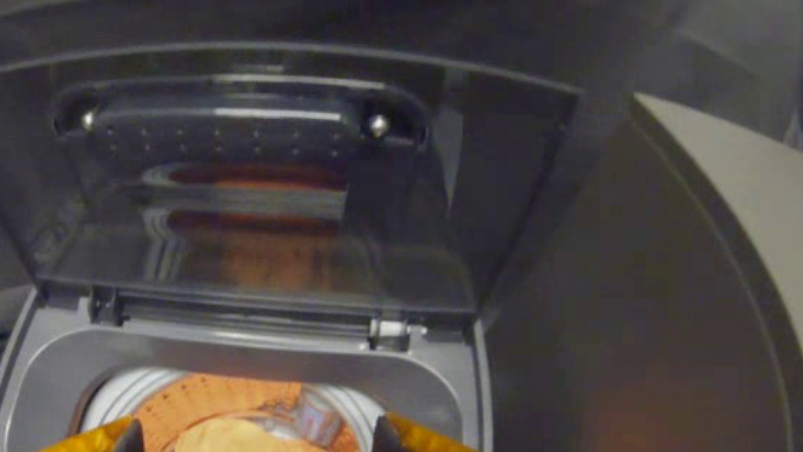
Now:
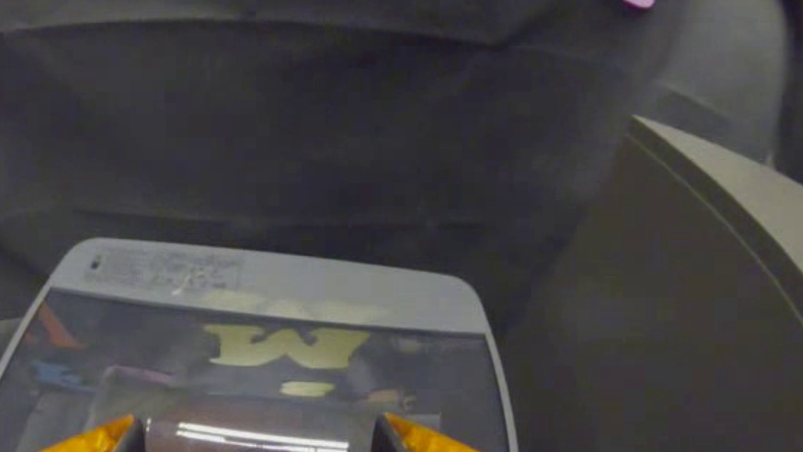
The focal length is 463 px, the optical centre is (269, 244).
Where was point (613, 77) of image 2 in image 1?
[629, 24]
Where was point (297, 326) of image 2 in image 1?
moved
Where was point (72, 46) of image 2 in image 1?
[48, 27]
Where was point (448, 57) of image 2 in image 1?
[442, 8]
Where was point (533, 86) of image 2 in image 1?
[538, 35]
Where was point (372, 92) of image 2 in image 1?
[363, 47]
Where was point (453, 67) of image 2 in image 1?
[448, 18]
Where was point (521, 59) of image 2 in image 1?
[523, 7]
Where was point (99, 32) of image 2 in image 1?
[72, 11]
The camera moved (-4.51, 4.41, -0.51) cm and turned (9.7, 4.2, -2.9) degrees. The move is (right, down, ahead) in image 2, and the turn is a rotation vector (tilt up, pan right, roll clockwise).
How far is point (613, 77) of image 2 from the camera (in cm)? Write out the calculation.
Same point in image 1: (629, 24)
Lens distortion: too large to triangulate
Depth by eye ~ 48.9 cm
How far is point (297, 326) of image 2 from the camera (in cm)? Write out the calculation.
Same point in image 1: it moved, so can't triangulate
Depth by eye ~ 32.6 cm
